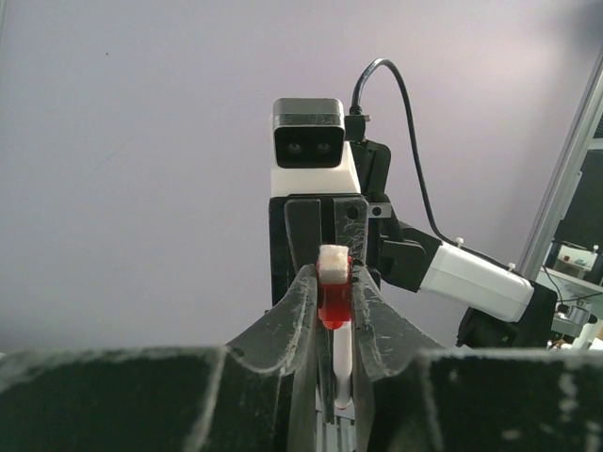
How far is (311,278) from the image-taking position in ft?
0.433

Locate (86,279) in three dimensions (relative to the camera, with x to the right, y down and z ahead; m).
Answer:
(-0.401, 0.100, 0.799)

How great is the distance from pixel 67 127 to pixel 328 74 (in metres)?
0.472

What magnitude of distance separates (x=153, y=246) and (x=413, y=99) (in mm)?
556

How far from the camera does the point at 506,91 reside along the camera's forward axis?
0.722 meters

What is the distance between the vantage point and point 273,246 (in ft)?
0.848

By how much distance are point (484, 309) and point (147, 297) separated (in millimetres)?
619

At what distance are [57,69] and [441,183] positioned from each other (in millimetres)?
712

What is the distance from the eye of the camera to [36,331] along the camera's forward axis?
32.22 inches

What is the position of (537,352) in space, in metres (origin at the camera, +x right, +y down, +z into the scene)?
(0.020, 0.011, 0.032)

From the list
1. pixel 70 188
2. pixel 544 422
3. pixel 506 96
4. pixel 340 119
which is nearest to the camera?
pixel 544 422

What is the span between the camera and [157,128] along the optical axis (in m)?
0.750

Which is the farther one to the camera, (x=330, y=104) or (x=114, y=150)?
(x=114, y=150)

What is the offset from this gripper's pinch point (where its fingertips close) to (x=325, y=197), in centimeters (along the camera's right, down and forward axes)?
(0.2, -3.6, 10.1)

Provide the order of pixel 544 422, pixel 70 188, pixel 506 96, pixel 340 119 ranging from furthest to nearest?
pixel 70 188
pixel 506 96
pixel 340 119
pixel 544 422

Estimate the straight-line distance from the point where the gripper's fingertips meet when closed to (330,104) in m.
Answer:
0.129

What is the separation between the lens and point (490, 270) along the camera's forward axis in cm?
42.0

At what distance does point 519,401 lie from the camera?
0.099 ft

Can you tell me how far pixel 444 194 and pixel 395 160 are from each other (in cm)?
11.6

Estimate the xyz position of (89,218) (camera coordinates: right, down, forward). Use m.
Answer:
(-0.387, -0.013, 0.780)

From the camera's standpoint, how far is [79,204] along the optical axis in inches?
30.57

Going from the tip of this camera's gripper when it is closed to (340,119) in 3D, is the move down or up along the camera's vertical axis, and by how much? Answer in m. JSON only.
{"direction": "up", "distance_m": 0.081}

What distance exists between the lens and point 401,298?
0.790m

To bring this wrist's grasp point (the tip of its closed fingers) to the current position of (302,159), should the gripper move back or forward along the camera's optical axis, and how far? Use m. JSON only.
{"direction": "forward", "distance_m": 0.105}

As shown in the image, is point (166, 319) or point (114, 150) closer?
point (114, 150)

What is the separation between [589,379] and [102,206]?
2.758 ft

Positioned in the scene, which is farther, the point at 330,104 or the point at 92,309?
the point at 92,309
